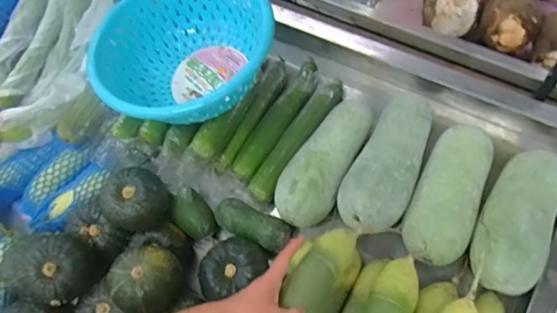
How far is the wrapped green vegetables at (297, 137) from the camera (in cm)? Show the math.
Opposite edges: (338, 79), (254, 199)
True size ≈ 27.1 cm
Apparent size = √((338 - 254)² + (199 - 79)²) = 146 px
Focal length ≈ 460 px
Distance = focal length × true size / apparent size = 460 × 27.1 / 146 = 85.4 cm
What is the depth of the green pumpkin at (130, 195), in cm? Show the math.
Opposite edges: (98, 199), (170, 199)
True size ≈ 11.8 cm
Apparent size = 170 - 98 = 72 px
Distance = focal length × true size / apparent size = 460 × 11.8 / 72 = 75.4 cm
